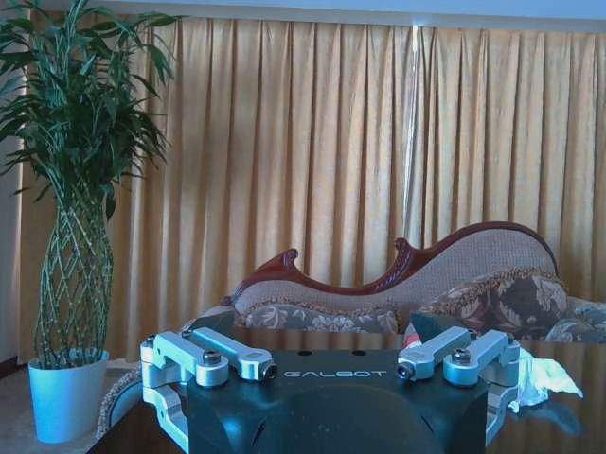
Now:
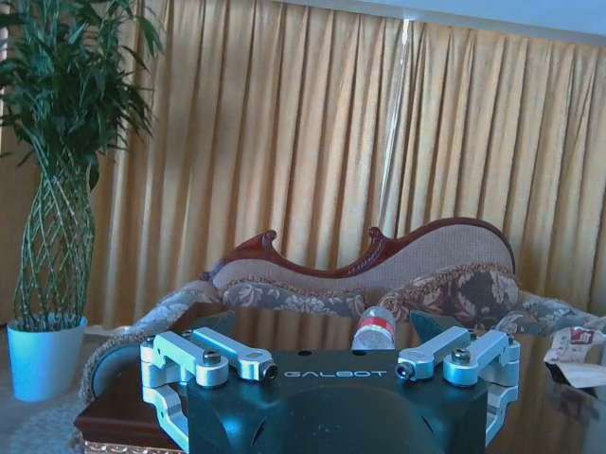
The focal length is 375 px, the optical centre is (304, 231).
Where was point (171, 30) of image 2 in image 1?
[181, 58]
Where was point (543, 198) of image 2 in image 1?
[578, 196]
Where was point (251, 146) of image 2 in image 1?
[266, 165]
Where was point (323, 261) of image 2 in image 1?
[348, 278]
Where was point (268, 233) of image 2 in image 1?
[289, 251]
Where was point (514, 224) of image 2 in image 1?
[549, 226]
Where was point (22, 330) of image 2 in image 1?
[43, 368]
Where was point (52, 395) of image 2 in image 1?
[75, 436]
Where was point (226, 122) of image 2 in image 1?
[240, 143]
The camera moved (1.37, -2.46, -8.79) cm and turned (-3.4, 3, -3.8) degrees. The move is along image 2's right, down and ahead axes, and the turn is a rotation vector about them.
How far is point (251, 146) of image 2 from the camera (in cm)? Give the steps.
Match in image 1: (266, 165)
Lens distortion: small
Without the rotation = (266, 165) rotated by (3.4, -3, 3.8) degrees = (251, 138)
Shift in y = 138 - 146 = -8 px, too small to triangulate
Depth ≈ 247.5 cm
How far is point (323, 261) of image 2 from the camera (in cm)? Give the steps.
Match in image 1: (348, 278)
Lens distortion: small
Without the rotation = (348, 278) rotated by (3.4, -3, 3.8) degrees = (326, 258)
Shift in x = 326 - 323 = 3 px, too small to triangulate
Depth ≈ 256.1 cm
